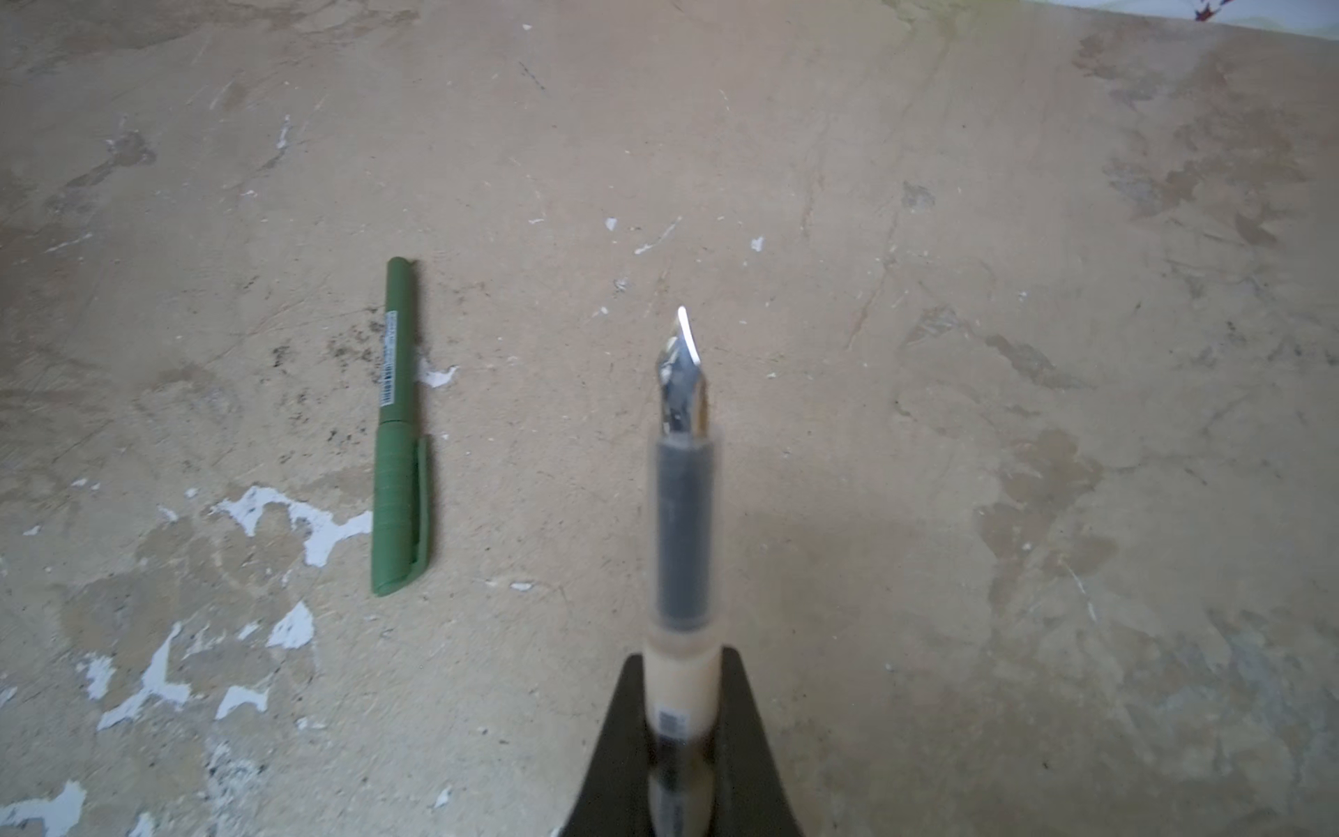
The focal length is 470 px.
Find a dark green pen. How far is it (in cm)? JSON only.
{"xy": [402, 498], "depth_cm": 16.8}
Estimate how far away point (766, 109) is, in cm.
26.1
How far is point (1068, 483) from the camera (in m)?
0.177
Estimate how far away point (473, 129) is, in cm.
25.8
